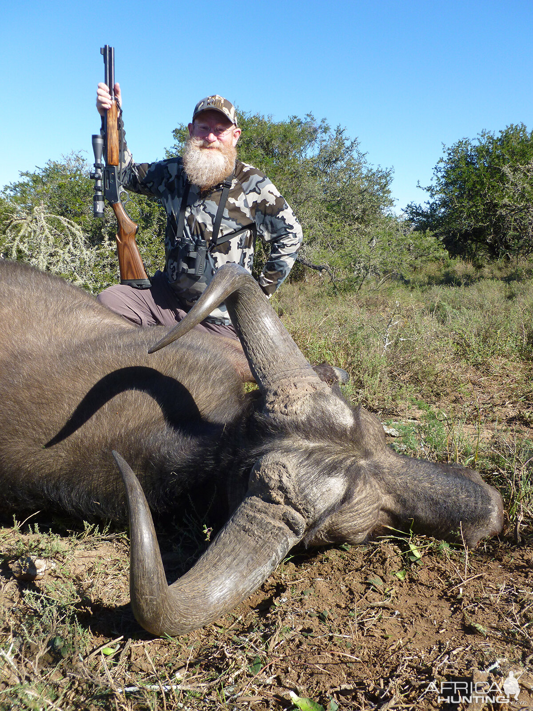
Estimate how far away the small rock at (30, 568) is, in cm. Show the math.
Edges: (10, 565), (55, 565)
Real size: about 22.9 cm
Size in pixels = 55 - 10 = 45 px
Focal length: about 490 px
Depth = focal length * real size / size in pixels = 490 * 22.9 / 45 = 249.4 cm
